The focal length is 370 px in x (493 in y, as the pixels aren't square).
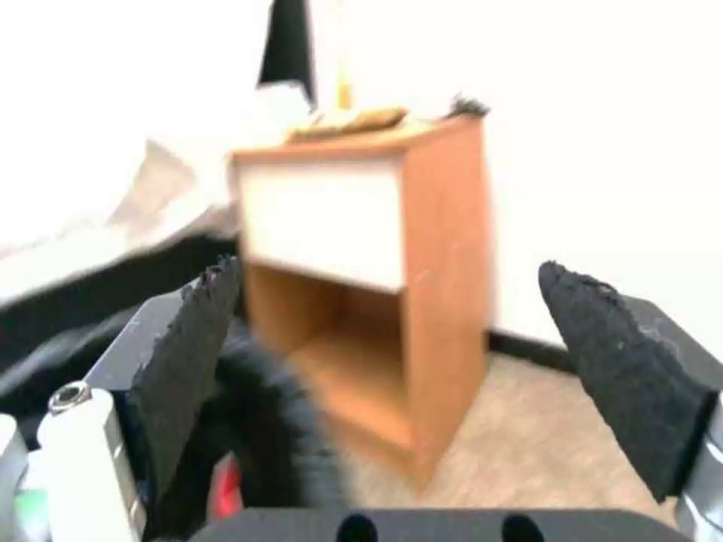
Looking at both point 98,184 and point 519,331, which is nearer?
point 98,184

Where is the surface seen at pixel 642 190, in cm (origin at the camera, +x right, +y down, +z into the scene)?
(49.7, -11.2, 64.8)

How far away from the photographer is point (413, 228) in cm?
53.0

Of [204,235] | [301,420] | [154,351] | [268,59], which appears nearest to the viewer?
[154,351]

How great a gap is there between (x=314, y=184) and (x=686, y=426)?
1.770ft

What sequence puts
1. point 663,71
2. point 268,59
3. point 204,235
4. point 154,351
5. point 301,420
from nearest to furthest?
point 154,351 → point 301,420 → point 663,71 → point 204,235 → point 268,59

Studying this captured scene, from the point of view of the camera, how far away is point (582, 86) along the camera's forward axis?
0.657m

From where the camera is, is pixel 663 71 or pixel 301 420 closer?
pixel 301 420

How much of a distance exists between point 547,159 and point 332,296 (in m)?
0.543

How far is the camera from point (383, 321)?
0.918 metres

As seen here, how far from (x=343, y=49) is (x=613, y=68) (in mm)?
590

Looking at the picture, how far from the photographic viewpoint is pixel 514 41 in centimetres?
70.1

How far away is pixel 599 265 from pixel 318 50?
2.519 feet

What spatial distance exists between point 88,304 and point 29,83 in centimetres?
27.7

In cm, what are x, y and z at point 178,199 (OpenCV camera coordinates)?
(-32.4, -9.9, 64.9)

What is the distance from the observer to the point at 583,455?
649 millimetres

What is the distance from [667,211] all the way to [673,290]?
11.1 cm

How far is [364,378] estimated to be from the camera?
0.745 meters

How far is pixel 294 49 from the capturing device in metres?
0.978

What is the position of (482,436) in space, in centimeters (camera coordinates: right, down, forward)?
(23.4, 23.8, 71.4)

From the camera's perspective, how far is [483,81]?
2.483 ft

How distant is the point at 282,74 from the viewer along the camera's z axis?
98.1cm

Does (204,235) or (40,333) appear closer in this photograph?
(40,333)
